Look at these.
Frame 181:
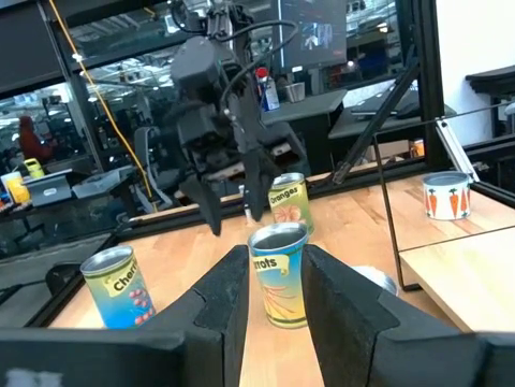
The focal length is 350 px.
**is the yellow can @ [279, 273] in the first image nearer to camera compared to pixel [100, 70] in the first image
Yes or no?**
yes

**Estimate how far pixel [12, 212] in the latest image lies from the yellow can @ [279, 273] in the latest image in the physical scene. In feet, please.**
That's roughly 6.9 ft.

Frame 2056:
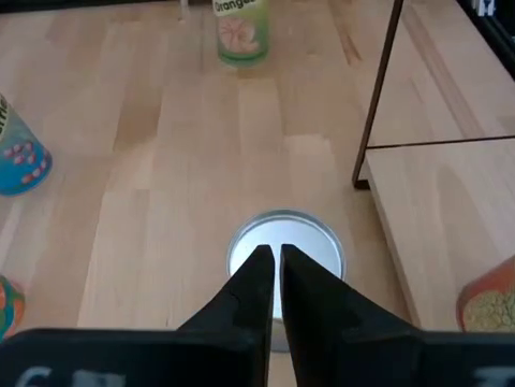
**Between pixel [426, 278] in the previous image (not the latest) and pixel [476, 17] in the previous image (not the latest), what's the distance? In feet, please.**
Roughly 11.8 ft in a straight line.

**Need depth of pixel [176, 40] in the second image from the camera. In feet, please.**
Pixel [176, 40] in the second image sits about 1.6 ft away.

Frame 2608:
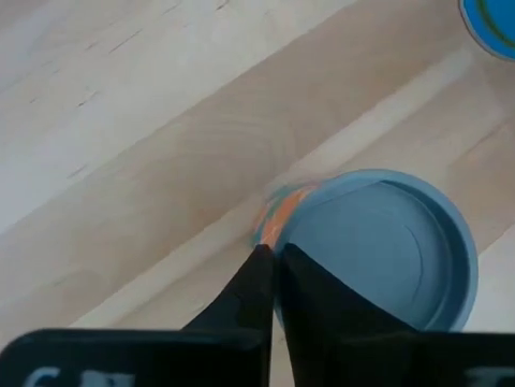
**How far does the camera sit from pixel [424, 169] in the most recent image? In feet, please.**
That's 0.6 ft.

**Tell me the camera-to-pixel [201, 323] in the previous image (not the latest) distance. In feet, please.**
About 0.2 ft from the camera.

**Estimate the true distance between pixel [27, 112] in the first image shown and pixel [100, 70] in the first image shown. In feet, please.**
approx 2.7 ft

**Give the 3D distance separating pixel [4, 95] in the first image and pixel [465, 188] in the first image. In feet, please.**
It's about 12.5 ft.

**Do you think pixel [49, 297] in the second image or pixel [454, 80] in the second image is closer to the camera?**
Looks like pixel [49, 297] in the second image.

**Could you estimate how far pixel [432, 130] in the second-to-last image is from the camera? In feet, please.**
About 1.3 ft from the camera.

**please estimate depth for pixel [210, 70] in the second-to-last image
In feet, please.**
Close to 1.5 ft.

